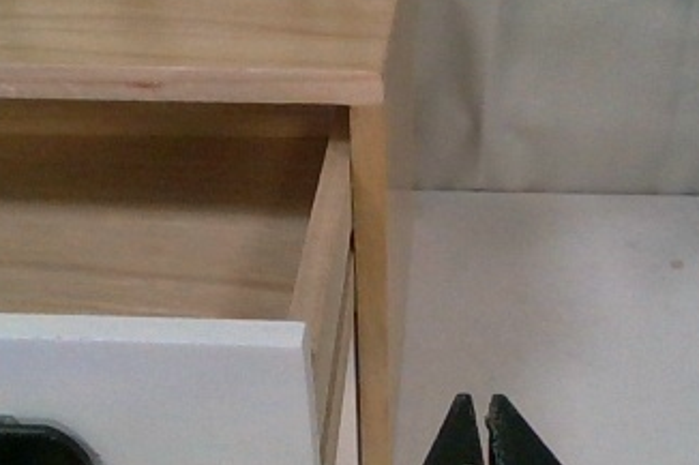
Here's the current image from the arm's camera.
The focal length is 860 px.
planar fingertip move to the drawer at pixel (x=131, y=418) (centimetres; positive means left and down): (7, 6)
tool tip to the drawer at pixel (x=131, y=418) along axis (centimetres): 7
